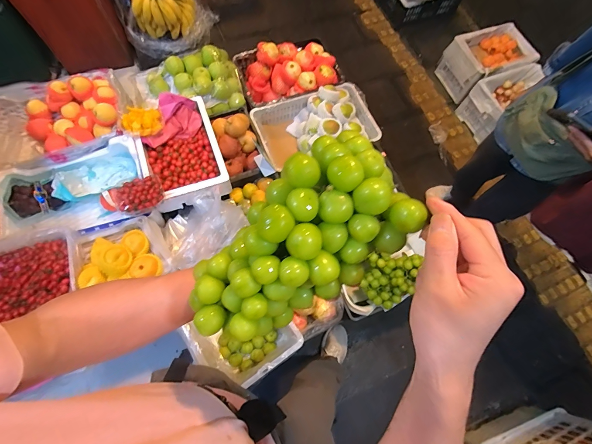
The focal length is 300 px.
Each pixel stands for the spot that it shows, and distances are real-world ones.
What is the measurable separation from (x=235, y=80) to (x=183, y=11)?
0.74 m

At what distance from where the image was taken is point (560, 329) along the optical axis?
144.8 centimetres

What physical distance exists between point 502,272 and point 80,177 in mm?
1466

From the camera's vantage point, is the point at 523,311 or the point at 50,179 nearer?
the point at 50,179

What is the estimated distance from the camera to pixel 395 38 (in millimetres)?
2088

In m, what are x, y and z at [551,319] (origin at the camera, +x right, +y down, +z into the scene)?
(1.241, 0.474, 1.469)

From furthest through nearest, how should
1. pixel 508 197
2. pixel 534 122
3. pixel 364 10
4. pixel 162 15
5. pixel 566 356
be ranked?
1. pixel 364 10
2. pixel 162 15
3. pixel 566 356
4. pixel 508 197
5. pixel 534 122

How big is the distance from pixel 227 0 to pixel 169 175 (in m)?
1.59

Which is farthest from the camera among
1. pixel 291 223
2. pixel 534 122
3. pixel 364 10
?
pixel 364 10

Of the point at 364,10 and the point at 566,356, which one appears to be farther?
the point at 364,10

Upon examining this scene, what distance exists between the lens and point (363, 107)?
1466 mm

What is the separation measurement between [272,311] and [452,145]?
74.53 inches

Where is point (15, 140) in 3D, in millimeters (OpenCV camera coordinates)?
(-1154, -336, 1240)

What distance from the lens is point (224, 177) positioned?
1.14 meters

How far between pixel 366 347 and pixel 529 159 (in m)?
0.95

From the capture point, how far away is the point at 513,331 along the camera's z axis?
145.4 centimetres

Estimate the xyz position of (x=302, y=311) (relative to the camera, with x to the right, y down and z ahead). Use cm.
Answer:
(2.3, 31.8, 107.0)

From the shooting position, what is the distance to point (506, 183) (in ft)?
3.69

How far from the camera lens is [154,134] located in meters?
1.20

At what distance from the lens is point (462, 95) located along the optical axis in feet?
6.05

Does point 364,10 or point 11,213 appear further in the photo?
point 364,10

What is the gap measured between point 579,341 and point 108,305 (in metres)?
1.94

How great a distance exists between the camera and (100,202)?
1170 mm
